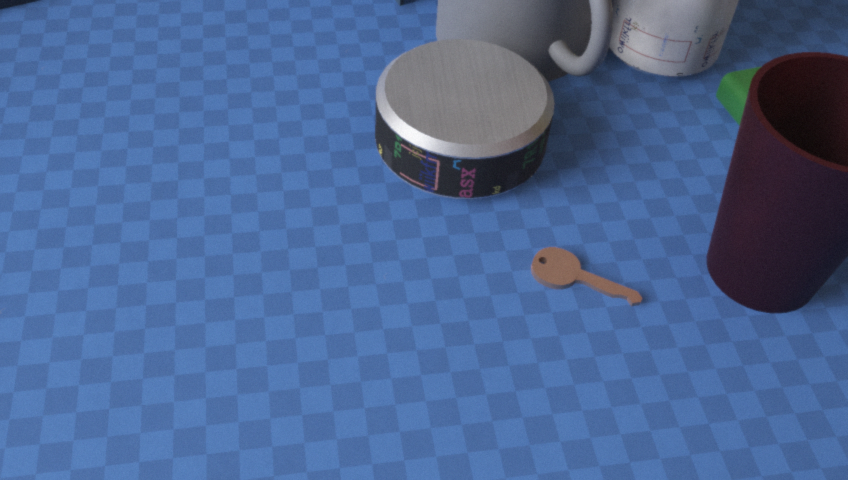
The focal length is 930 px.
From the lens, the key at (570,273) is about 40.7cm away.
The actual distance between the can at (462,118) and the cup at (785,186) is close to 14.6cm.
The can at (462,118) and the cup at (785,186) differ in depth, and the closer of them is the cup.
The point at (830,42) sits 53.6cm from the camera.
